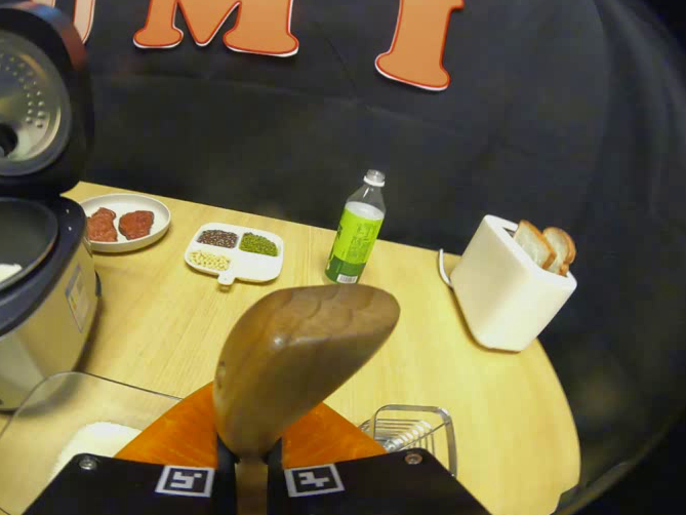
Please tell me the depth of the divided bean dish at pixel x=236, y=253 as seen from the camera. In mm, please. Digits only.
499
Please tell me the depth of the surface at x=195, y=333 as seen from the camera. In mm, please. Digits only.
348
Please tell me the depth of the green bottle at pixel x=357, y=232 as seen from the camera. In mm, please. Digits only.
461
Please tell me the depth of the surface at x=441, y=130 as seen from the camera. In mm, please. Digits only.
630
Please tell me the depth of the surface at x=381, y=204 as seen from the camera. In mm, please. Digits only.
462
